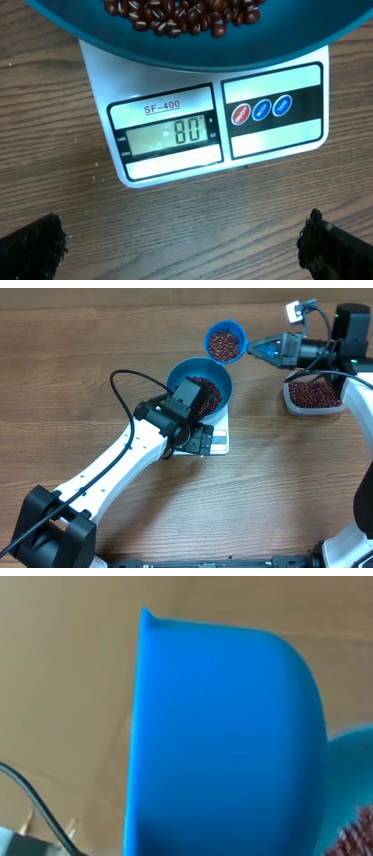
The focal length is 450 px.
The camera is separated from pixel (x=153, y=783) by 9.6 cm.
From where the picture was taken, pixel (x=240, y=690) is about 10.8 cm away.
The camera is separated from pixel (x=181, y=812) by 9.7 cm.
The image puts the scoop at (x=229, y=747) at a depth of 10.2 cm.
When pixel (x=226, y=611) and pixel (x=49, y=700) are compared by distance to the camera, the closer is pixel (x=226, y=611).
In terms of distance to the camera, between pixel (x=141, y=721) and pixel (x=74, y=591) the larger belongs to pixel (x=74, y=591).
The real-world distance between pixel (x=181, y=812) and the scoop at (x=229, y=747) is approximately 1.8 cm.
